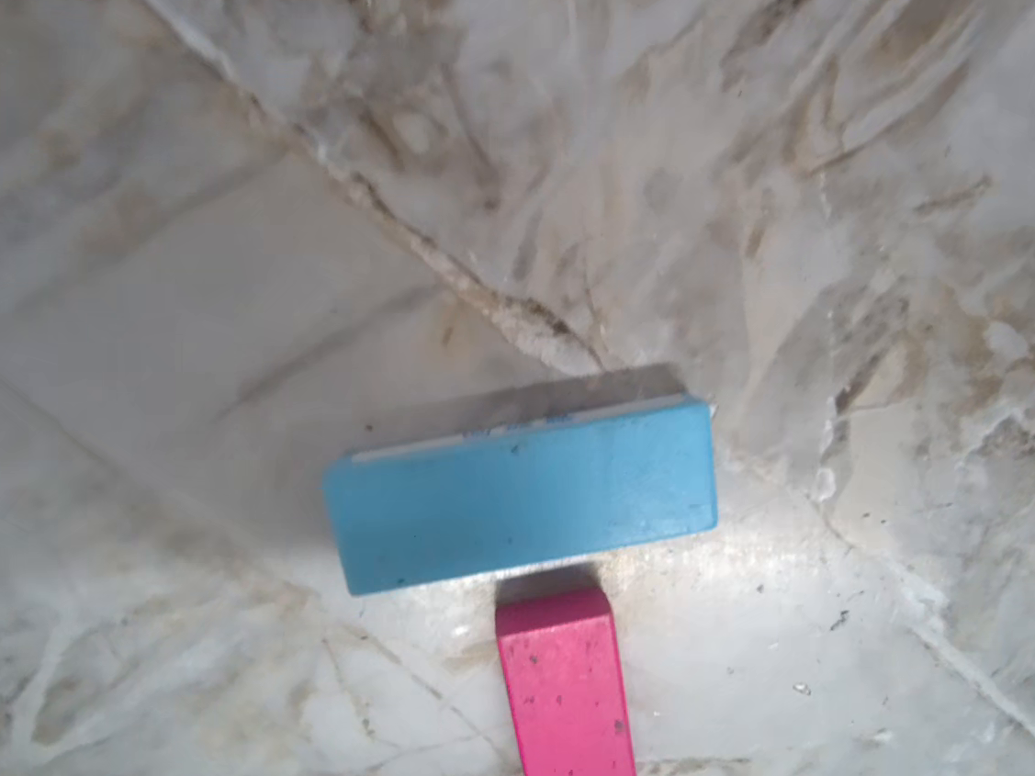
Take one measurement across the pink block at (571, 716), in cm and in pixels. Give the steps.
True size: about 2.8 cm
Opposite edges: (515, 728), (626, 706)
Size in the image = sqrt((626 - 515)^2 + (728 - 706)^2) = 113 px
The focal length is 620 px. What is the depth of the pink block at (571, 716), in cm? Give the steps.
Distance from the camera = focal length * true size / size in the image = 620 * 2.8 / 113 = 15.4 cm
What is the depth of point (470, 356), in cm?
14.2
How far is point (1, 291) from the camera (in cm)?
13.1
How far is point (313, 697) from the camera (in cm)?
16.1
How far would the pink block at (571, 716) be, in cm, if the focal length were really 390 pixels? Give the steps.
Distance from the camera = focal length * true size / size in the image = 390 * 2.8 / 113 = 9.7 cm
